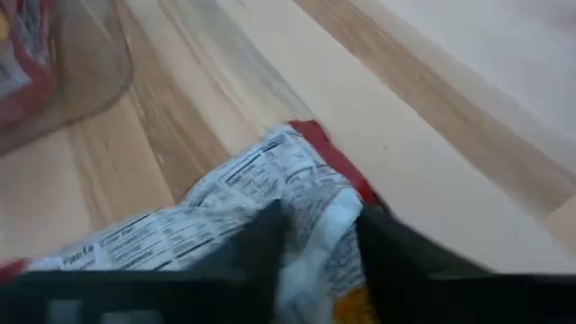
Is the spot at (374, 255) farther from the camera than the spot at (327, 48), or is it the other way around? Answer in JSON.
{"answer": "spot at (327, 48)"}
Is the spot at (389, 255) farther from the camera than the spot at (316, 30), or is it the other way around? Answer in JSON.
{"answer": "spot at (316, 30)"}
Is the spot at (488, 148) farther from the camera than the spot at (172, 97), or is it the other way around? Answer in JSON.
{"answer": "spot at (172, 97)"}
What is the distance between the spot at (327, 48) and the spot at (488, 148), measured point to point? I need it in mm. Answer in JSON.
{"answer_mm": 82}
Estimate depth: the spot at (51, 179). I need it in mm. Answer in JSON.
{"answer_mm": 127}
